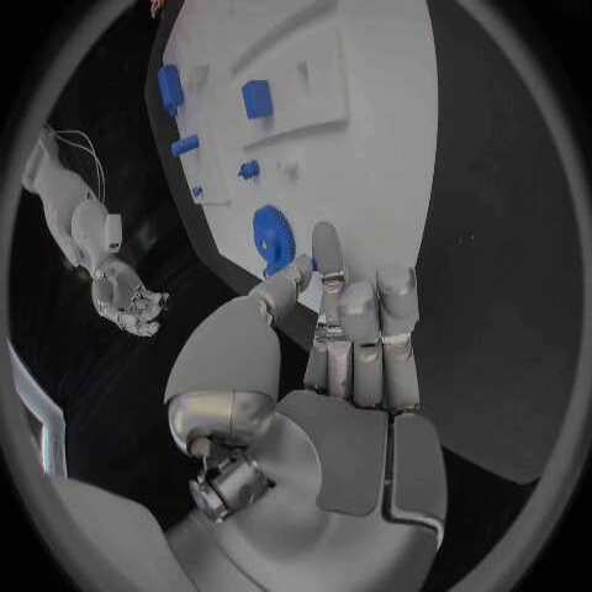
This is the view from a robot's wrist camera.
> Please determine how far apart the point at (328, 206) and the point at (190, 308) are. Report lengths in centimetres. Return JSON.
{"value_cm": 97.7}
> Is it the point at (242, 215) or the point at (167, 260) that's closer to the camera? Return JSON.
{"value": "point at (242, 215)"}
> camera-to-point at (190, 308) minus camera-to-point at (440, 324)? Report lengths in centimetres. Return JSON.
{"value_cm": 73.8}
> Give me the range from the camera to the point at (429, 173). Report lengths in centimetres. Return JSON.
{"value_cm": 6.8}
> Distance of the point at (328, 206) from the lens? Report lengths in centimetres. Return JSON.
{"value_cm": 12.6}
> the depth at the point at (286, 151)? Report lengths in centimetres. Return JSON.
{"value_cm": 11.9}
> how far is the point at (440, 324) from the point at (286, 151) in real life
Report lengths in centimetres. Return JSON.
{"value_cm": 17.8}
